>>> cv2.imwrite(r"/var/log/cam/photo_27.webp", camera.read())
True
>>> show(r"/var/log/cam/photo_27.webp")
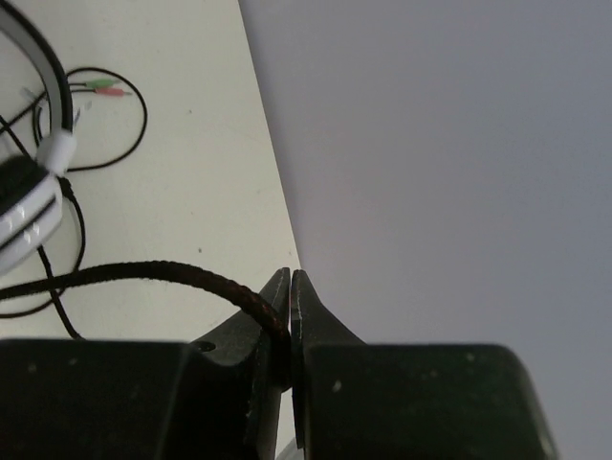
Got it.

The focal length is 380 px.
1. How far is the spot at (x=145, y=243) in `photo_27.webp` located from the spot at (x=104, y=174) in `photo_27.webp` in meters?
0.099
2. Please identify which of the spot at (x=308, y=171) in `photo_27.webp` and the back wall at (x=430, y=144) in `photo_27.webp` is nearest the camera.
back wall at (x=430, y=144) in `photo_27.webp`
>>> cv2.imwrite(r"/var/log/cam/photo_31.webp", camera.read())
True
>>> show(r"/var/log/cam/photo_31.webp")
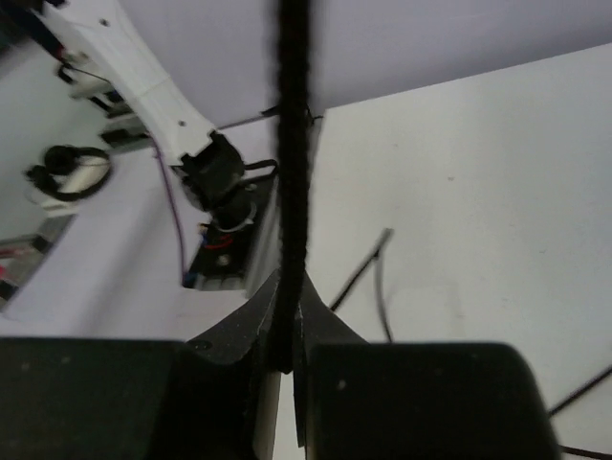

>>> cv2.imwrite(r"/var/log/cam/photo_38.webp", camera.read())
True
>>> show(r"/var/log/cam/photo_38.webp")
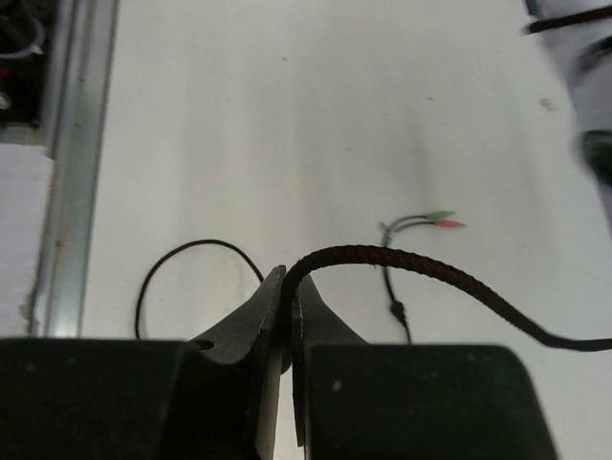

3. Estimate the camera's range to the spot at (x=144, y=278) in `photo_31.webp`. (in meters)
0.538
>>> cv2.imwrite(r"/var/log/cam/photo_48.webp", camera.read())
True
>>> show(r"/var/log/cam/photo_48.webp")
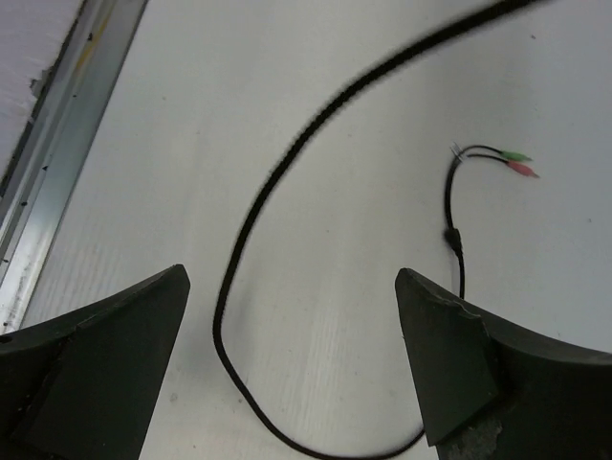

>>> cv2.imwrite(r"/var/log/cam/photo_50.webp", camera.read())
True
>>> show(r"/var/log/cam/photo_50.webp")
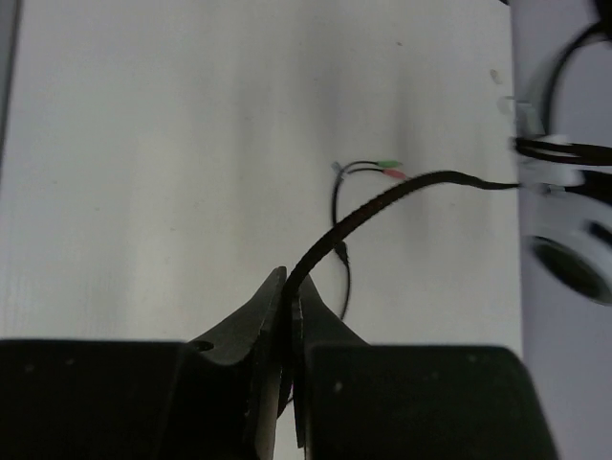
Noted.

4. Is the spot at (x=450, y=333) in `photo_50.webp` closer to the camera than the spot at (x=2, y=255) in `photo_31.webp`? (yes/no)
Yes.
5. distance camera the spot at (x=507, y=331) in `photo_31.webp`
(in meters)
0.335
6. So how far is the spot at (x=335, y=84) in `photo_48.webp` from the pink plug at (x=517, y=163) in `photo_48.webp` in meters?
0.231
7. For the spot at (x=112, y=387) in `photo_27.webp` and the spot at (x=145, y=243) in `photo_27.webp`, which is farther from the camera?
spot at (x=145, y=243) in `photo_27.webp`
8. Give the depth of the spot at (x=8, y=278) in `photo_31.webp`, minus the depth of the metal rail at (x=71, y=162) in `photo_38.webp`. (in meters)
0.265
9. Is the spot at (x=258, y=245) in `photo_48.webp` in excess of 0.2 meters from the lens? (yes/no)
Yes.
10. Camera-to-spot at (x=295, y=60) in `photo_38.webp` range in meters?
0.502
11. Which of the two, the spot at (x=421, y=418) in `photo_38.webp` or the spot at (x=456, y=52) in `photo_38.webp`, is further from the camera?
spot at (x=456, y=52) in `photo_38.webp`
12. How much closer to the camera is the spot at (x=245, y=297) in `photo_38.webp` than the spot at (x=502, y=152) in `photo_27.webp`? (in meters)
0.100
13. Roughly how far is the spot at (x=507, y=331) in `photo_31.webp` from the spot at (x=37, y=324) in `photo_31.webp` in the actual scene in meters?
0.616
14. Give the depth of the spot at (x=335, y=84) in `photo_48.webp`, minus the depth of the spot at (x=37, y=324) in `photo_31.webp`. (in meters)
-0.185
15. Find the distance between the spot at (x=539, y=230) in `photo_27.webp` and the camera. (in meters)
0.492
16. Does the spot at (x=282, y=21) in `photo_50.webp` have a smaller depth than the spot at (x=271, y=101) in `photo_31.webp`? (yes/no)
Yes.
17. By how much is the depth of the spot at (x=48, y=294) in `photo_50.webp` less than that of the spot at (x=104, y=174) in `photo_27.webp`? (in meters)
0.145
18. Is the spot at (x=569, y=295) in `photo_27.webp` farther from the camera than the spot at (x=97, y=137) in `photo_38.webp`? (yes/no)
Yes.
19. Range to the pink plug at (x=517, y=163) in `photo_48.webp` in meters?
0.425
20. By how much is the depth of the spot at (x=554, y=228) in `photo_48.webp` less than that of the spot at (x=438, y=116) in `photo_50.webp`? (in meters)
0.131
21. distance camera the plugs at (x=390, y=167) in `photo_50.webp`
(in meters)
0.502
